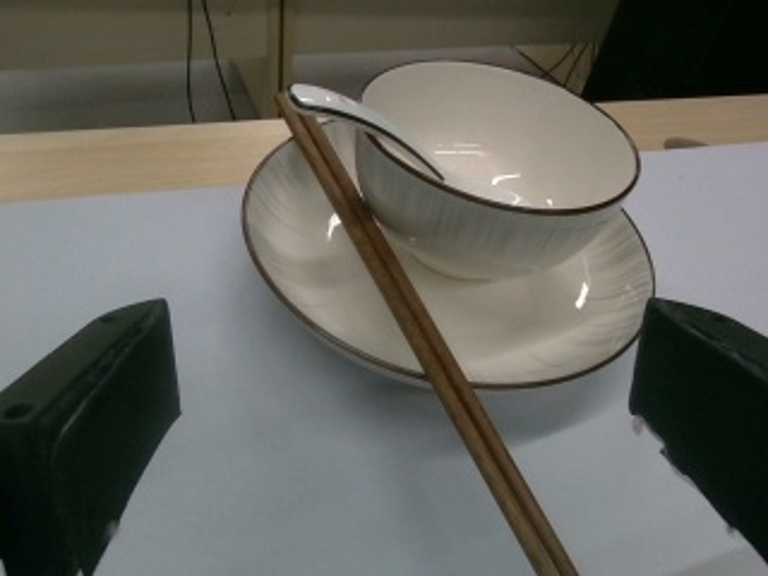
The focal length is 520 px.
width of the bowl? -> about 106 millimeters
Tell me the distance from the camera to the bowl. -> about 239 millimeters
